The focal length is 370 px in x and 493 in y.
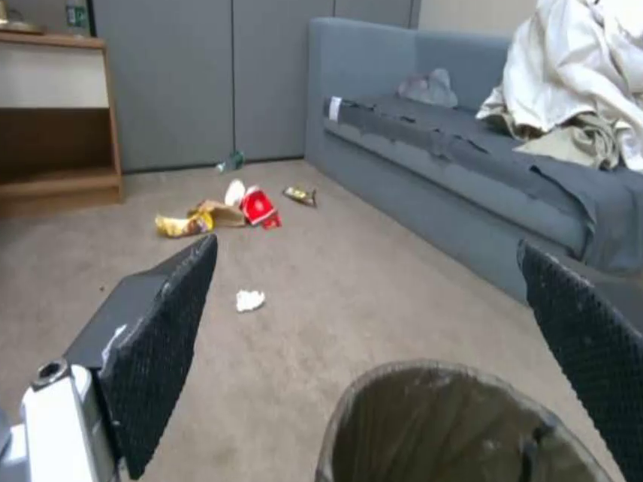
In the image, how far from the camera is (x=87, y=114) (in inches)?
52.10

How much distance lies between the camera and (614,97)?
1072 millimetres

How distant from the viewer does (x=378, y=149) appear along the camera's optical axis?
1.385 m

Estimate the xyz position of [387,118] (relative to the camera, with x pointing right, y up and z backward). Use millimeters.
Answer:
(238, 330, -1331)

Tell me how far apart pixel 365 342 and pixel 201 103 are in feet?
3.674

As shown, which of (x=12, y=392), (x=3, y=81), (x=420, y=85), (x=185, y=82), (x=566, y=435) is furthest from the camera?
(x=420, y=85)

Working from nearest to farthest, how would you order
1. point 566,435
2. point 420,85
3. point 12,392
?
point 566,435 → point 12,392 → point 420,85

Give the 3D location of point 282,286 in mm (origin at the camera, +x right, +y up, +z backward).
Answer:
(-105, -92, -981)

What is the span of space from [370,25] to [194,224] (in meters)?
1.061

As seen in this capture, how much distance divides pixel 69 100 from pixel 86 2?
0.287 metres

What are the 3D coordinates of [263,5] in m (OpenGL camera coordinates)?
(-0.246, 0.747, -1.561)

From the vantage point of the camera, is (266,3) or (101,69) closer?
(101,69)

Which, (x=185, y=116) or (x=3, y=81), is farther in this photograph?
(x=185, y=116)

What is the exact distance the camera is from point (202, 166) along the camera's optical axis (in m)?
1.648

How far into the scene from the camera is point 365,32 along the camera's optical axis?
1665mm

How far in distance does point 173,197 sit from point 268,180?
0.413m

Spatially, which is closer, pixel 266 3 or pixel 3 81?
pixel 3 81

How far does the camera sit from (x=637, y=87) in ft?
3.556

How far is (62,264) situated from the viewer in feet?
3.124

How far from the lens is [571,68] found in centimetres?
117.1

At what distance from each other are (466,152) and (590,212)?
34.7 centimetres

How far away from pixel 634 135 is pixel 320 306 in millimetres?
972

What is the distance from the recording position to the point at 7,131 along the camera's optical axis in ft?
4.015
